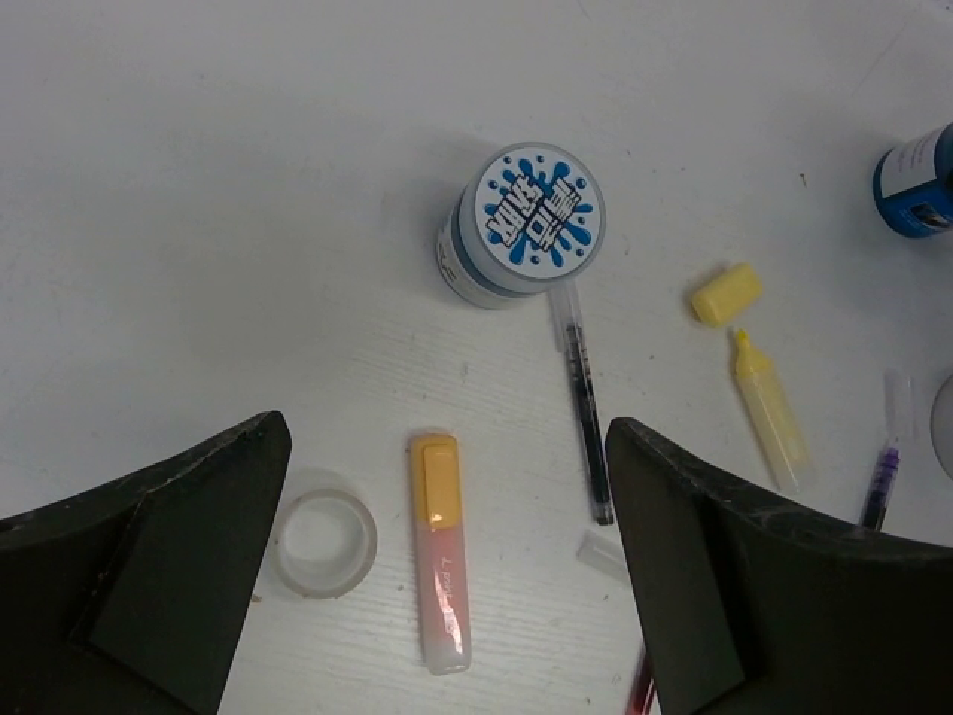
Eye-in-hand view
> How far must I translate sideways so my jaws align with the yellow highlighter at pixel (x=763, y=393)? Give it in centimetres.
I'd say 18.1cm right.
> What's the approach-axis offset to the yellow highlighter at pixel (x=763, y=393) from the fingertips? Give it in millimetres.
124mm more.
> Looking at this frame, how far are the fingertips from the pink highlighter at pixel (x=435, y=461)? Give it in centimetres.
Estimated at 14.5cm.
